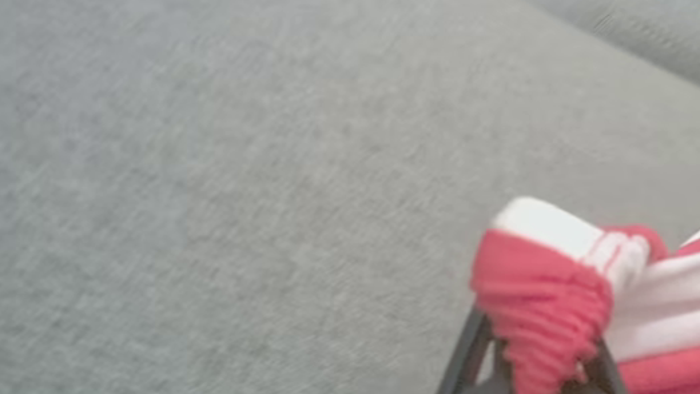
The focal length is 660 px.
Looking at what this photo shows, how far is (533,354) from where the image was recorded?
0.242 ft

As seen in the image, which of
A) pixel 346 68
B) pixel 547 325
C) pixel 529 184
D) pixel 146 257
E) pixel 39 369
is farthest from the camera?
pixel 346 68

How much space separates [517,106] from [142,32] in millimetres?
116

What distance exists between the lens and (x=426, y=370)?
5.63 inches

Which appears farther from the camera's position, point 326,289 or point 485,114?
point 485,114

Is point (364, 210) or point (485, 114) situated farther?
point (485, 114)

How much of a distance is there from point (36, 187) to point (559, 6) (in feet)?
1.434

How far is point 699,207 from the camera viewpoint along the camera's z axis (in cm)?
21.0

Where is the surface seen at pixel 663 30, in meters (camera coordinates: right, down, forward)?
(0.224, -0.125, 0.445)

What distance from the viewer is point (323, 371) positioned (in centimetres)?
13.9

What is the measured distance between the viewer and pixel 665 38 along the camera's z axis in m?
0.443

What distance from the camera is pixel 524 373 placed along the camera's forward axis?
74 mm

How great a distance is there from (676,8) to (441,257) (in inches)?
15.47

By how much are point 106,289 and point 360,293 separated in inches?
1.98

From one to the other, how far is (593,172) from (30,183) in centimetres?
15.3

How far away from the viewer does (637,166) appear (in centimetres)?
21.7

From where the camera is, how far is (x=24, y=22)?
0.195m

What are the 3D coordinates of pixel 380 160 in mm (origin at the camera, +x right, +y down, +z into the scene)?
(9, -10, 187)

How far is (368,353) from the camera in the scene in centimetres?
14.3

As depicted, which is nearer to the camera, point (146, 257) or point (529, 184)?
point (146, 257)

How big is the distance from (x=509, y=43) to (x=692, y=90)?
0.106 m

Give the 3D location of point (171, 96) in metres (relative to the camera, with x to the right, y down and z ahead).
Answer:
(-0.044, -0.025, 0.186)

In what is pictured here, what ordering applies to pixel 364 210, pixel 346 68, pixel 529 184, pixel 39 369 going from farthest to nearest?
1. pixel 346 68
2. pixel 529 184
3. pixel 364 210
4. pixel 39 369
